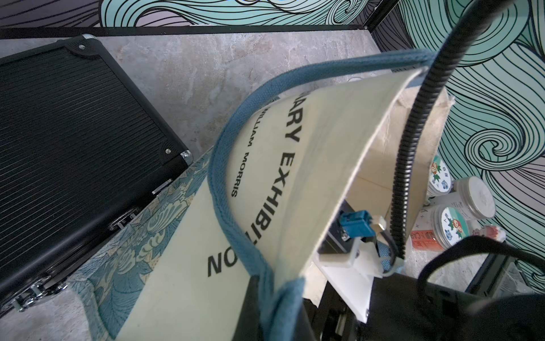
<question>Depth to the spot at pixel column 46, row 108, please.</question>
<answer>About 8.2 inches.</answer>
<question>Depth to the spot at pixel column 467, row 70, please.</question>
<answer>About 20.3 inches.</answer>
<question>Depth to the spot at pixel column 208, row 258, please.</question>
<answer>About 4.9 inches.</answer>
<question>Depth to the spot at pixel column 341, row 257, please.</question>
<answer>About 4.8 inches.</answer>
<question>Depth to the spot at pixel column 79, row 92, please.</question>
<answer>About 8.8 inches.</answer>
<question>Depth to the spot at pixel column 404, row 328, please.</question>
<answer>About 5.5 inches.</answer>
